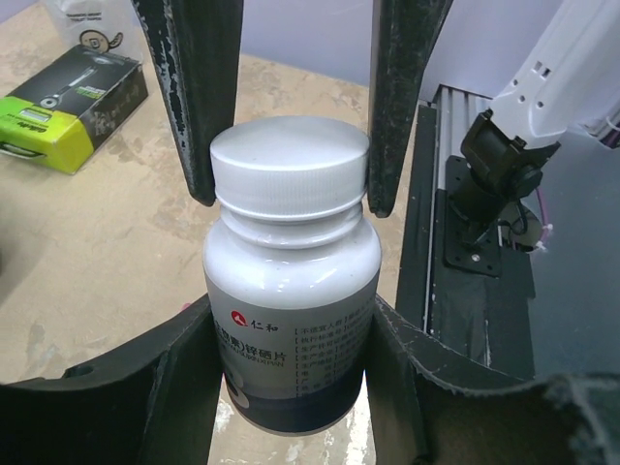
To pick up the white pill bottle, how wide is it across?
4.5 cm.
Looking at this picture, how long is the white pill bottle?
9.8 cm.
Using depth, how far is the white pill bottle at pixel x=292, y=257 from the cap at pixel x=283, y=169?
2.2 cm.
